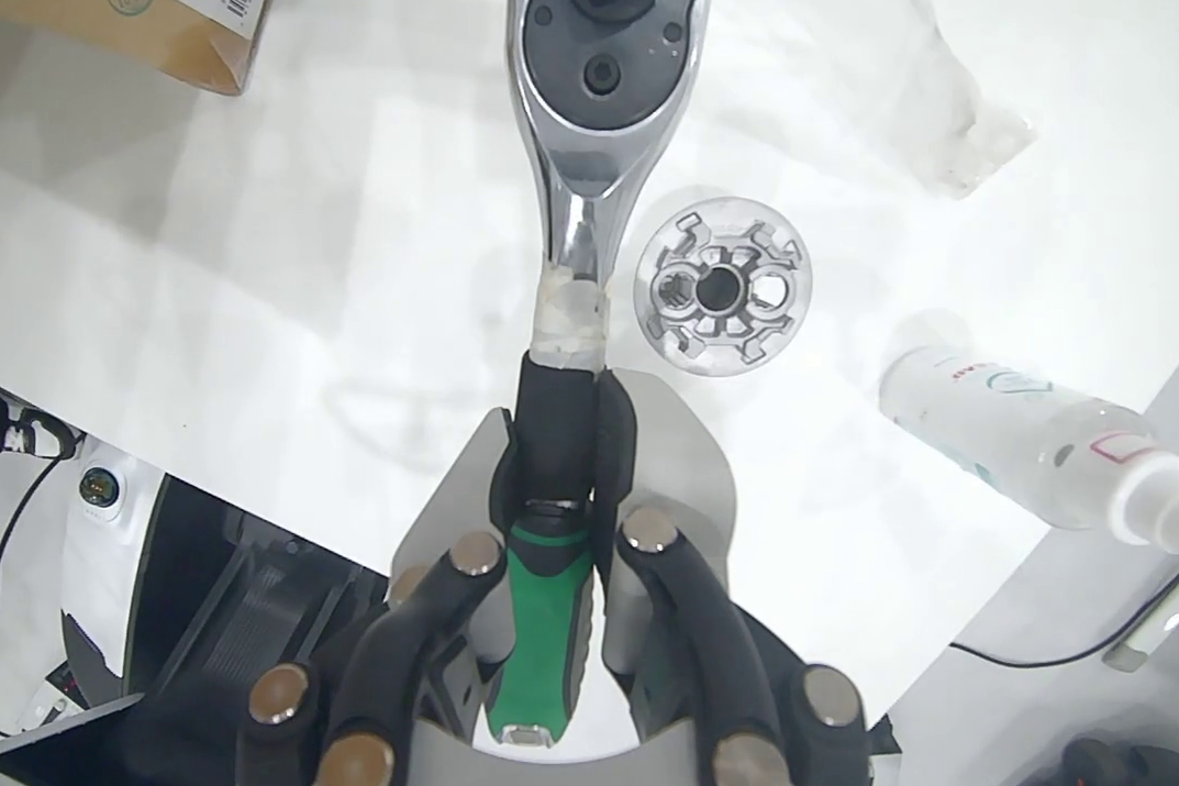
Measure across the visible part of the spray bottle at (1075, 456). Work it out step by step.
Actual span ≈ 4.0 cm
Edges: (1044, 521), (1104, 400)
Apparent span = √((1104 - 1044)² + (521 - 400)²) = 135 px
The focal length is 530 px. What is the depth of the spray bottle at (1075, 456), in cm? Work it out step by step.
Distance = focal length × actual span / apparent span = 530 × 4.0 / 135 = 15.7 cm
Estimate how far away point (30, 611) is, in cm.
108.0
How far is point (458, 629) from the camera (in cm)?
7.6
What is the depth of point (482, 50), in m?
0.211
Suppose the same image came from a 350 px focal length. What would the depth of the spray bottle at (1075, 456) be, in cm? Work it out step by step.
Distance = focal length × actual span / apparent span = 350 × 4.0 / 135 = 10.4 cm
